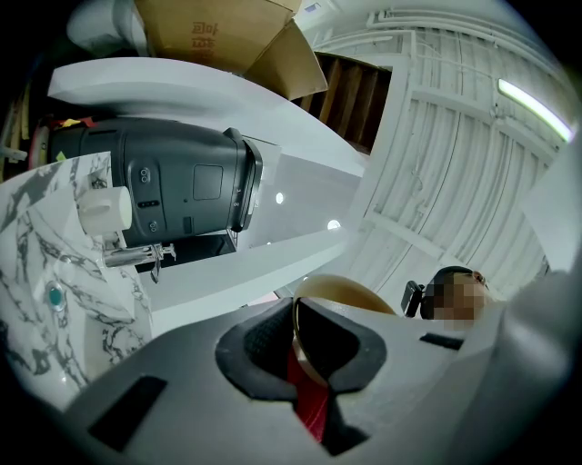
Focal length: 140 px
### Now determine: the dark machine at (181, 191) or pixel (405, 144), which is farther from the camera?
pixel (405, 144)

